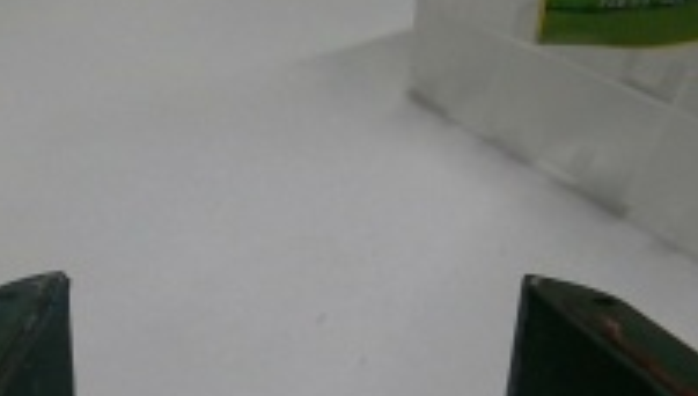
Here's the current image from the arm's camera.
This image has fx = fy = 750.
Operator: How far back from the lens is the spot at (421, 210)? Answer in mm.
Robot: It's about 321 mm away.
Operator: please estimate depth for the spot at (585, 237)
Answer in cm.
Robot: Looks like 32.5 cm.
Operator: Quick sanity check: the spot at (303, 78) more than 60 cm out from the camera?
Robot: nope
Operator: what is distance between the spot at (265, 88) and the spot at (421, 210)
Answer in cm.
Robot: Straight line: 11.4 cm.
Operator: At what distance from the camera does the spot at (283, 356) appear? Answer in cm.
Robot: Close to 24.1 cm.
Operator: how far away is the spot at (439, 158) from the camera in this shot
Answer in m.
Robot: Maybe 0.358 m.
